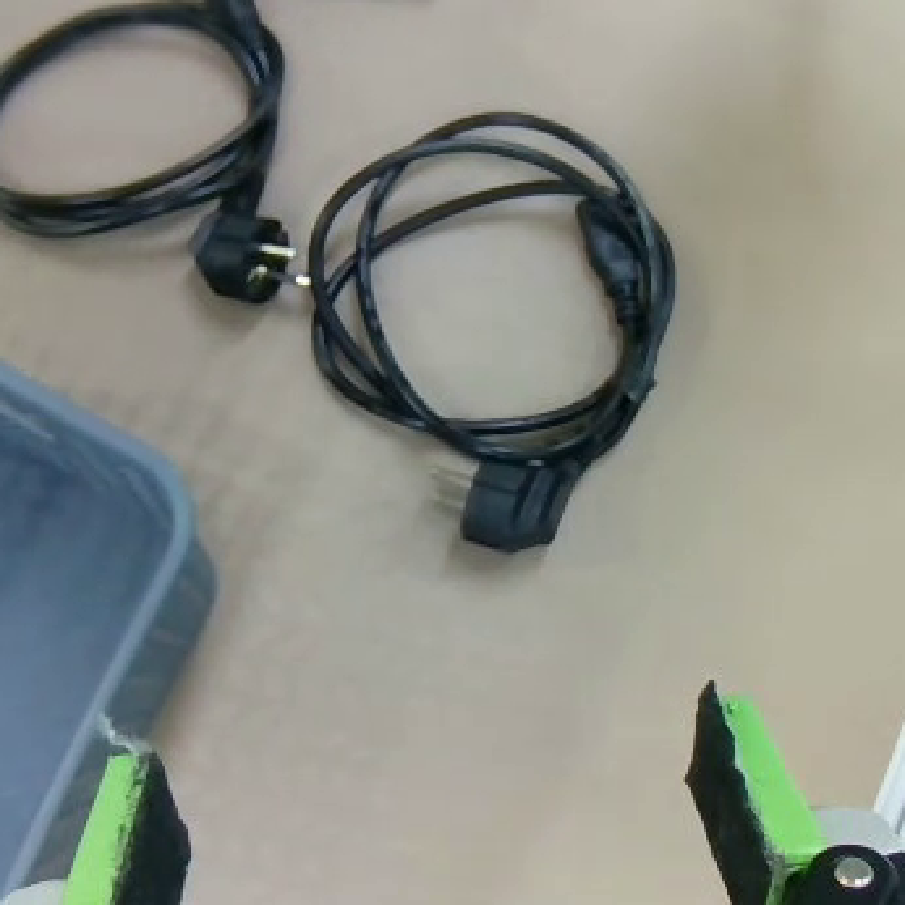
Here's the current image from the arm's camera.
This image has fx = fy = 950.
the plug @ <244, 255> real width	3.8 centimetres
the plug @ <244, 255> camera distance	37.5 centimetres
